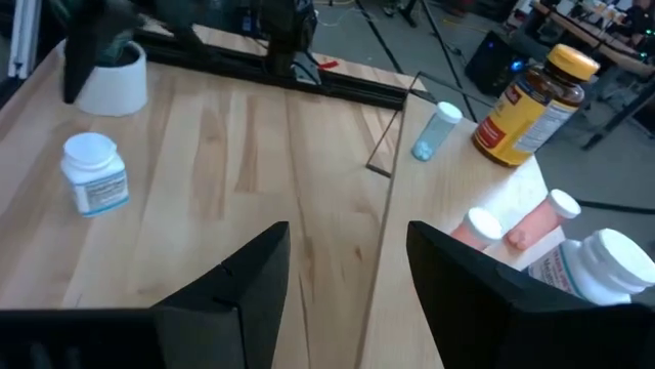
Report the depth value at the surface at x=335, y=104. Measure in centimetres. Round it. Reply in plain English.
From where the picture was taken, the surface at x=335, y=104 is about 69 centimetres away.
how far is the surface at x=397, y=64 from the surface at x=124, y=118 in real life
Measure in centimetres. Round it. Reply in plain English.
From the surface at x=124, y=118 to the surface at x=397, y=64 it is 301 centimetres.
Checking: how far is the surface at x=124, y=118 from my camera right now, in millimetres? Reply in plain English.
Seen from the camera, the surface at x=124, y=118 lies at a depth of 479 millimetres.
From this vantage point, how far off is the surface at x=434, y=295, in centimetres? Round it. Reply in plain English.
The surface at x=434, y=295 appears at a camera distance of 9 centimetres.
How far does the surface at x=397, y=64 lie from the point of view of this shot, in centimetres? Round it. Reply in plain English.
Along the camera's viewing axis, the surface at x=397, y=64 is 314 centimetres out.
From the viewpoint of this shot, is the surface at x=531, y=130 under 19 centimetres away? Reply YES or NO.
NO.
